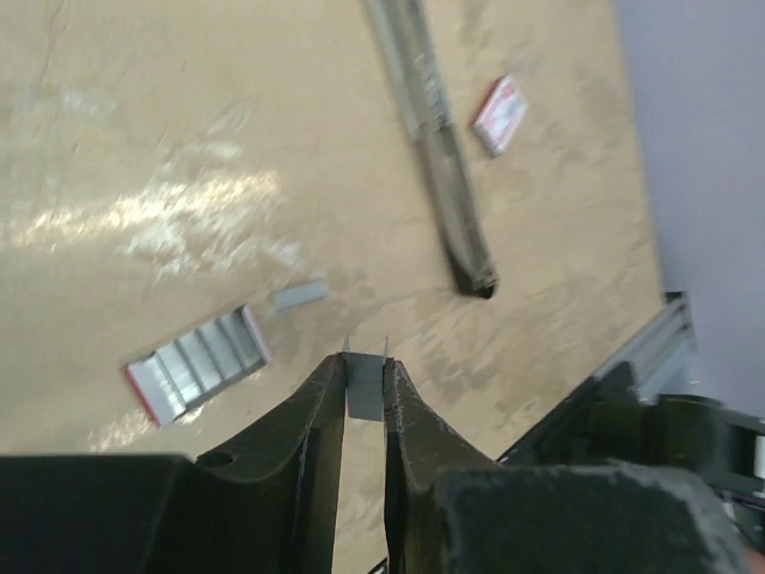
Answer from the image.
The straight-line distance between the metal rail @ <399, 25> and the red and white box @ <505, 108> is 13.1 cm.
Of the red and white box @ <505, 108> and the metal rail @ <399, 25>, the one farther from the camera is the red and white box.
